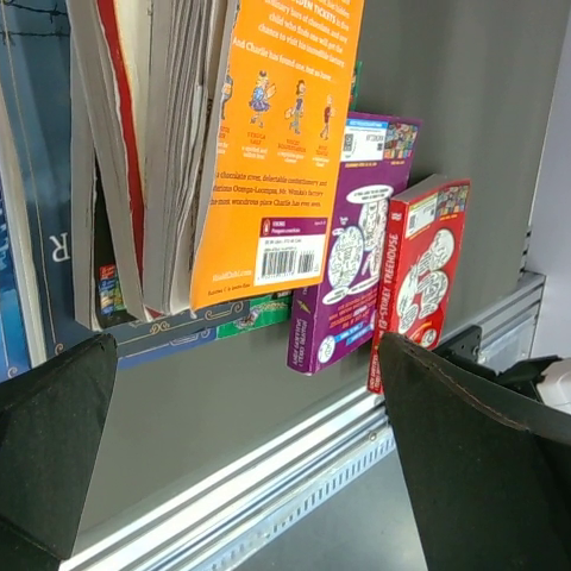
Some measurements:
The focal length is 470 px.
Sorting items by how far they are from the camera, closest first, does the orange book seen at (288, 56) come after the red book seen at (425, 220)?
no
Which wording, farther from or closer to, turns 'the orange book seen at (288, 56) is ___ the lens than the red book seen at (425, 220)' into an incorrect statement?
farther from
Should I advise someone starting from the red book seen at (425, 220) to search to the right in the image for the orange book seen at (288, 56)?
no
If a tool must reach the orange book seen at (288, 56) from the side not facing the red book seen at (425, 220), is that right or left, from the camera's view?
left
